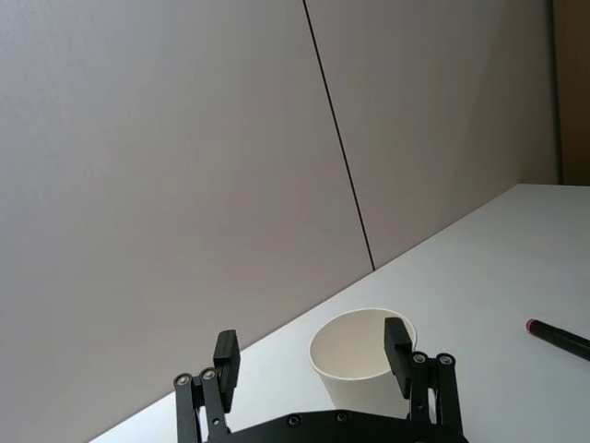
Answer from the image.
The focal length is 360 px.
Query: For this image, determine the depth of the point at [484, 160]. (in millimeters) Answer in a sentence.
Result: The distance from the camera to the point at [484, 160] comes out to 699 mm.
Query: In this photo, does the point at [41, 195] lie less than 900 mm from the point the shot was taken from? Return a boolean.
Result: True
Query: Given the point at [377, 335] and the point at [348, 384], return the one farther from the camera. Answer in a sentence.
Result: Checking the point at [377, 335] against the point at [348, 384], the farther from the camera turns out to be the point at [377, 335].
Query: What margin of depth does the point at [575, 179] have over the point at [351, 155] in millimeters? Answer in a sentence.
Result: Taking the point at [351, 155] as the reference, the point at [575, 179] is farther away by 194 mm.
Query: Estimate the camera's range to the point at [441, 352]. (in millimeters) Answer in a sentence.
Result: The camera depth at the point at [441, 352] is 403 mm.
